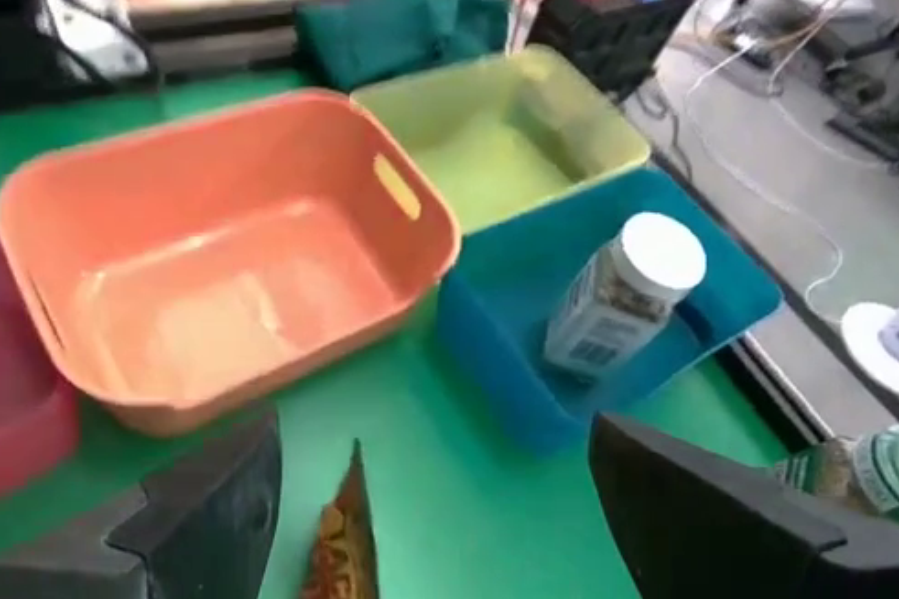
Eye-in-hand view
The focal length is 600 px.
Prompt: Which is it for the orange-brown sachet to reach the orange tray at column 218, row 273: farther from the camera, or closer to it?
Response: farther

Prompt: Keeping the gripper fixed, which way in the image must the orange-brown sachet be moved to line up with it: left or right?
Response: right

Prompt: The orange tray at column 218, row 273 is the target. Which way does the white-capped jar have to move in the image to reach it, right or left?
Response: left

Prompt: For the white-capped jar to reach the orange-brown sachet, which vertical direction in the image does it need to move?
Response: down

Prompt: Relative to the photo, should the orange tray at column 218, row 273 be pushed down or up so it arrives at the orange-brown sachet?
Response: down

